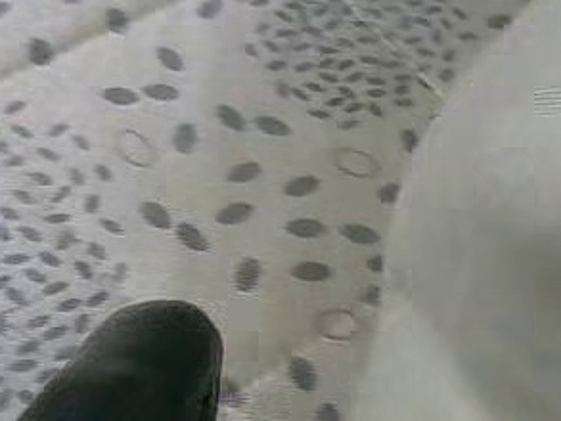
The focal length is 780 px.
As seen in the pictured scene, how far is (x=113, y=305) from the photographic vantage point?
0.187 meters

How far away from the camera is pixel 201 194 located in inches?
7.96

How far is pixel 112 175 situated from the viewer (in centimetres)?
20.5

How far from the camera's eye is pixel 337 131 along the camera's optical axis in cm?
21.2

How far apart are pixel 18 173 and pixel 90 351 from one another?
0.411 feet

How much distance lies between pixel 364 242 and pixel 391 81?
0.168 feet

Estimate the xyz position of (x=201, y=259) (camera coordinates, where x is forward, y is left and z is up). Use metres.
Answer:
(0.193, 0.018, -0.012)

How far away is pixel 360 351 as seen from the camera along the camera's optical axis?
181 mm

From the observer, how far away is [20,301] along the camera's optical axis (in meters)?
0.189

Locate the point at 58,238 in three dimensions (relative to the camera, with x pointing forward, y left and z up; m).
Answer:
(0.197, 0.051, -0.007)

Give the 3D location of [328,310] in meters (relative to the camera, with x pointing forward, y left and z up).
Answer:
(0.186, -0.012, -0.024)

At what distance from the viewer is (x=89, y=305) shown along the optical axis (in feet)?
0.615

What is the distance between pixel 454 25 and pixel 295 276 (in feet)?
0.306

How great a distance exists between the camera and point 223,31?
0.228 meters

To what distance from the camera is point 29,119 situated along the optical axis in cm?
21.4

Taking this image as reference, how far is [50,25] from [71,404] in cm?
16.9

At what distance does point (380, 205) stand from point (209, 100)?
53 millimetres
